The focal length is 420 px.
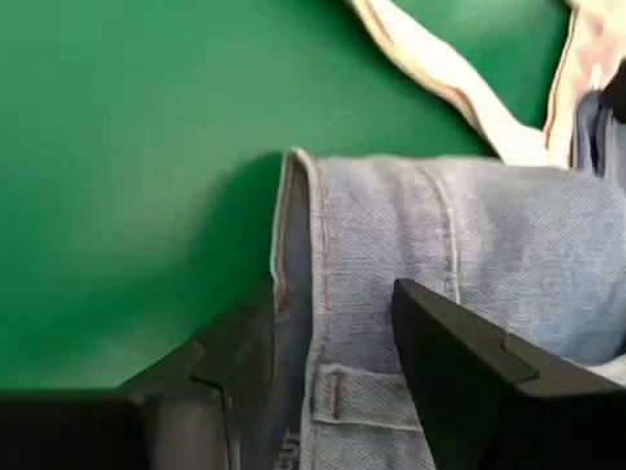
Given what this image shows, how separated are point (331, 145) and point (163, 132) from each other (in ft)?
0.216

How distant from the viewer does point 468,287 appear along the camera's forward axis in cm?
11.4

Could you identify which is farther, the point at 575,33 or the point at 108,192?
the point at 575,33

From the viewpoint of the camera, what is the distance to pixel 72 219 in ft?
0.372

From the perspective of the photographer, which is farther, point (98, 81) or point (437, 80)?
point (437, 80)

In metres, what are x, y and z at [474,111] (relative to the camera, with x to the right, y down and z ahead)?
(0.075, -0.058, 0.201)

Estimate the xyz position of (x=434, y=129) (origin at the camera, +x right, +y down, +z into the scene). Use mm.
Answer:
(57, -49, 201)

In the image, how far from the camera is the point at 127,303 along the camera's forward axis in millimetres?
122

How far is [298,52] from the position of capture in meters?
0.156

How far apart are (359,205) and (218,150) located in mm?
54

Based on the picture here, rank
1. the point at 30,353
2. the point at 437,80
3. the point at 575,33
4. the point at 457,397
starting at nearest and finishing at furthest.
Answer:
1. the point at 457,397
2. the point at 30,353
3. the point at 437,80
4. the point at 575,33

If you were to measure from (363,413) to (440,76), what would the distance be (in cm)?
14.8

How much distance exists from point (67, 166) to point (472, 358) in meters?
0.110

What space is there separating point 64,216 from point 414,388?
0.101 metres

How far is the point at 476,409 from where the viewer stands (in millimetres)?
69

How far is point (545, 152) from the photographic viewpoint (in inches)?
9.45

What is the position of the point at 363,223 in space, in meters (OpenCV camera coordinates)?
(0.013, -0.003, 0.112)

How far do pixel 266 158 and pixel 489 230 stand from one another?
76 millimetres

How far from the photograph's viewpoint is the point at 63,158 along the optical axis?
0.112 meters

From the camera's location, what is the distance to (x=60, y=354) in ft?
0.368

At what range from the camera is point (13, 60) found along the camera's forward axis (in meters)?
0.105

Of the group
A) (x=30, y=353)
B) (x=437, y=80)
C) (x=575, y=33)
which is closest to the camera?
(x=30, y=353)

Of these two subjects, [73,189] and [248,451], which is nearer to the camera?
[248,451]
